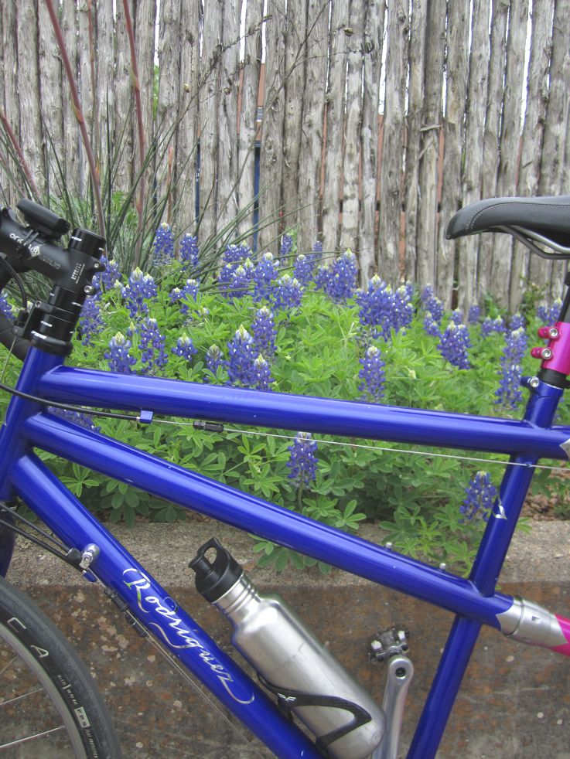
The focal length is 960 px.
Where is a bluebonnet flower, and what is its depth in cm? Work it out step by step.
Pixel: (511, 369)
Edges: (506, 406), (519, 327)
Size in the image = √((519 - 506)² + (406 - 327)²) = 80 px
Actual size ≈ 9.8 cm
Depth = focal length × actual size / size in the image = 960 × 9.8 / 80 = 117.6 cm
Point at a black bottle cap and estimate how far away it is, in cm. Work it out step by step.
Pixel: (215, 570)
Edges: (213, 538), (216, 600)
Size in the image = √((216 - 213)² + (600 - 538)²) = 62 px
Actual size ≈ 5.7 cm
Depth = focal length × actual size / size in the image = 960 × 5.7 / 62 = 88.3 cm
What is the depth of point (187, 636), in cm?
87.6
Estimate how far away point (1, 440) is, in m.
0.870
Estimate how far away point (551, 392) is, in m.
0.862
